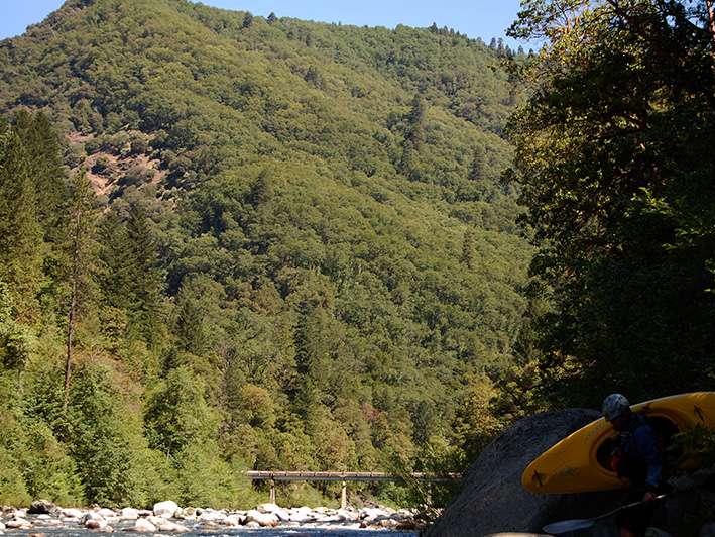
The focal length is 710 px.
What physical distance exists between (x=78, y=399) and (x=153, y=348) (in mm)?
30478

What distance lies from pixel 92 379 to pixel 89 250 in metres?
6.66

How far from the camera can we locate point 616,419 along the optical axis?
26.7 feet

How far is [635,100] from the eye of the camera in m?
14.4

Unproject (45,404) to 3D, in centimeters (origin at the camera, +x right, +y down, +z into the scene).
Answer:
(-1515, 660, 3451)

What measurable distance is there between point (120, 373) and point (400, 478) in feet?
99.5

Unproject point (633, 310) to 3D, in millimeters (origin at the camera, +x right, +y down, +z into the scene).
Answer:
(4224, 640, 10882)

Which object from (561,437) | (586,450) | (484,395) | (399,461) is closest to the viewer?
(586,450)

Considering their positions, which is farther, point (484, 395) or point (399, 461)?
point (484, 395)

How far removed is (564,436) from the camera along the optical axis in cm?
1071

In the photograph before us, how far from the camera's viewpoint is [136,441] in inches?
1482

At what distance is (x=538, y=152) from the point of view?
21.3 meters

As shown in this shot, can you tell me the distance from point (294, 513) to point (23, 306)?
20.9 meters

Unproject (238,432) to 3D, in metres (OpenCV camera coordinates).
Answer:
(-11.62, 16.01, 69.40)

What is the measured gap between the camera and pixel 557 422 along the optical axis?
11081 mm

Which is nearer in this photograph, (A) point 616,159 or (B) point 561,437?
(B) point 561,437

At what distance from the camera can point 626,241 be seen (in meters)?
12.5

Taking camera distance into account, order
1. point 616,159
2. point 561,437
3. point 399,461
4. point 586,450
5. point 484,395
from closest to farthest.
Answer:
point 586,450, point 561,437, point 616,159, point 399,461, point 484,395

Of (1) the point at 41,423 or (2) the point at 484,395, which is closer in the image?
(1) the point at 41,423

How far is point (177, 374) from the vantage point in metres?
47.2

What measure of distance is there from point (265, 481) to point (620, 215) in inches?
2145

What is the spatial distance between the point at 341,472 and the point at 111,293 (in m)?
26.2

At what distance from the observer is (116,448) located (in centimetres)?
3408
